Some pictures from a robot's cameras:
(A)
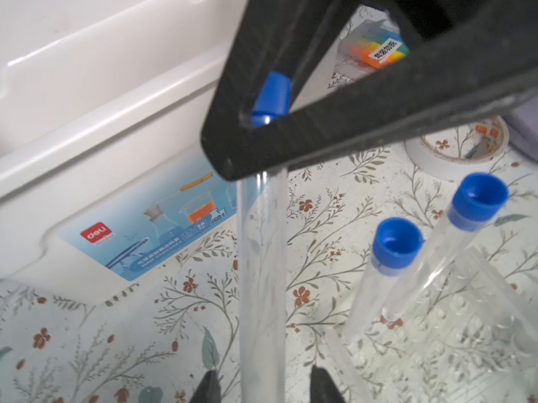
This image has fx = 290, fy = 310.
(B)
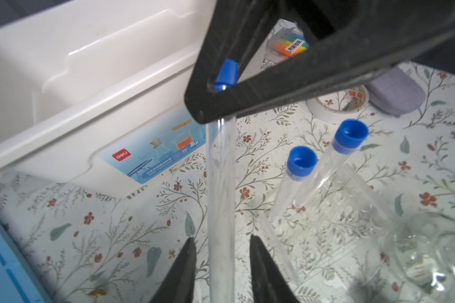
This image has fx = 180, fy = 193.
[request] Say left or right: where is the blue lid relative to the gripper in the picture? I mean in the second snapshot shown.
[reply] Right
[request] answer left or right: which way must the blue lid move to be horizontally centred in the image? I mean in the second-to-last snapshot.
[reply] Left
